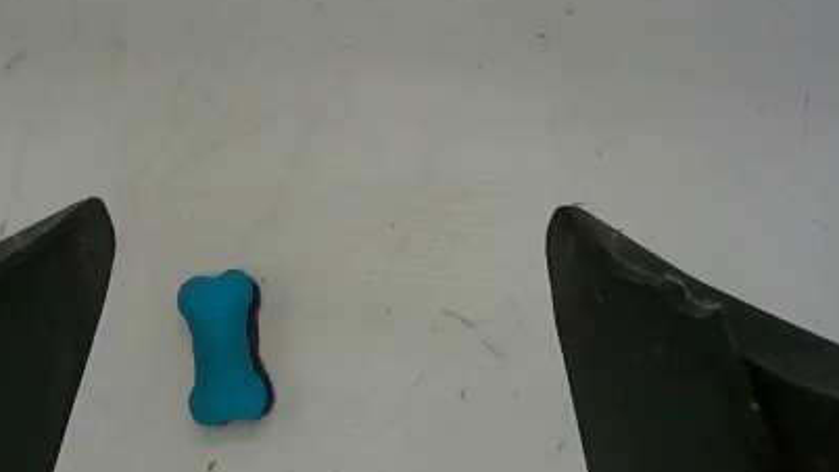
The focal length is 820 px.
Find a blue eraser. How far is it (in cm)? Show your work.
Location: (220, 305)
Edge pixels: (215, 276), (233, 421)
Span in pixels = √((233 − 215)² + (421 − 276)²) = 146 px
Physical span ≈ 7.0 cm
Depth = focal length × physical span / span in pixels = 820 × 7.0 / 146 = 39.3 cm
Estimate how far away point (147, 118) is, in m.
0.47
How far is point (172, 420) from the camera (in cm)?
40.9
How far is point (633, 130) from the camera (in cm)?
43.4
